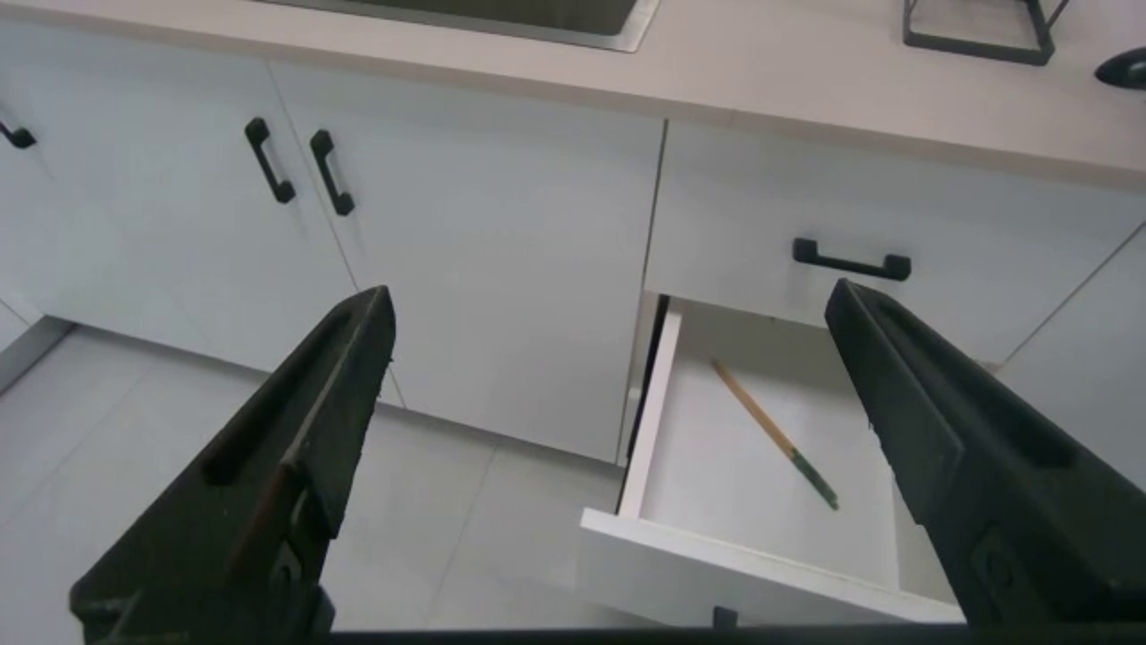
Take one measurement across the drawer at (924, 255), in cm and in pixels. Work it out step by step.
Physical size ≈ 37.8 cm
Edge pixels: (657, 212), (1081, 281)
Size in pixels = √((1081 - 657)² + (281 - 212)²) = 430 px
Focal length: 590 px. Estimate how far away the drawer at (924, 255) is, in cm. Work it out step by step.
Distance from the camera = focal length × physical size / size in pixels = 590 × 37.8 / 430 = 51.9 cm
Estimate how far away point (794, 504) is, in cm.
69.4
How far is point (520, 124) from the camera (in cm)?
54.1
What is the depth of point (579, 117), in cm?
52.0
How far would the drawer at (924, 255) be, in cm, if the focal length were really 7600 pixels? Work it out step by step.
Distance from the camera = focal length × physical size / size in pixels = 7600 × 37.8 / 430 = 668.1 cm
